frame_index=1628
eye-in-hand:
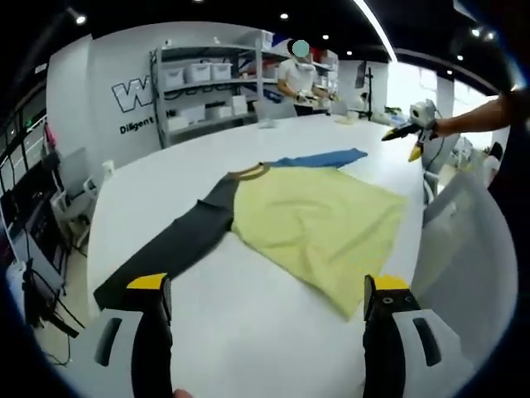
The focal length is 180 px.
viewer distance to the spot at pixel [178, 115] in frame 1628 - 200.0 centimetres
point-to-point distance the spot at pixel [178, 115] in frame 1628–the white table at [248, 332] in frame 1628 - 255.1 centimetres
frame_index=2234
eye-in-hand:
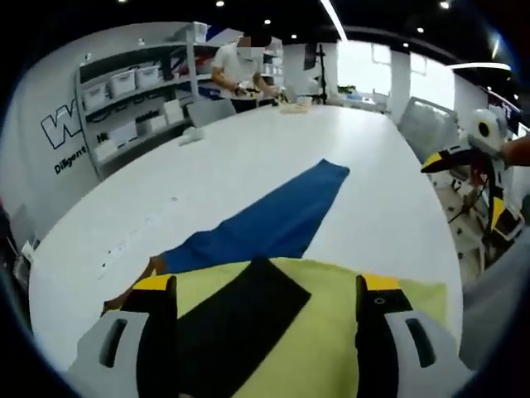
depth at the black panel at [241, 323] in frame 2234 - 15.7 centimetres
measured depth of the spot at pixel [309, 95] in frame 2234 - 164.4 centimetres
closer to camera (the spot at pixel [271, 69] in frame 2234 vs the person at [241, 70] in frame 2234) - the person at [241, 70] in frame 2234
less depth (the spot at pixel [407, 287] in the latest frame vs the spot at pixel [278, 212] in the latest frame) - the spot at pixel [407, 287] in the latest frame
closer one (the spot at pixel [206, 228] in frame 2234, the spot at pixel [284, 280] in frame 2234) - the spot at pixel [284, 280] in frame 2234
